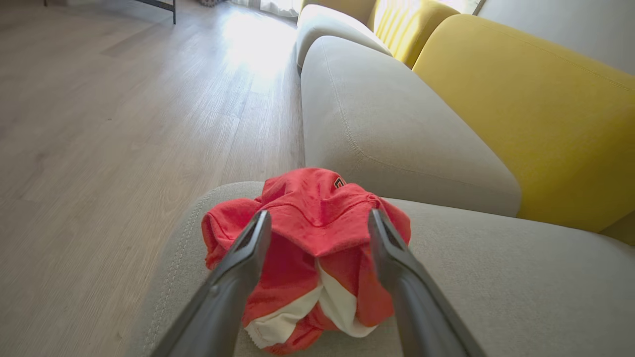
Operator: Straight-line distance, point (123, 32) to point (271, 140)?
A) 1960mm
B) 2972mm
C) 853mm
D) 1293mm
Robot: D) 1293mm
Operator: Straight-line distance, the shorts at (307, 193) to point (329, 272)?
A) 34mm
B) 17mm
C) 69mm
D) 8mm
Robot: C) 69mm
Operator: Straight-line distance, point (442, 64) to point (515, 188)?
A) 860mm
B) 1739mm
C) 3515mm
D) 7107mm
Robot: A) 860mm
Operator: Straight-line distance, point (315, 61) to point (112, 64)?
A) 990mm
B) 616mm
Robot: A) 990mm
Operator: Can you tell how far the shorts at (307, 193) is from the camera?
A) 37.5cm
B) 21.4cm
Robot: B) 21.4cm
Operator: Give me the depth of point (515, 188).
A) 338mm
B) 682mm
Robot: B) 682mm
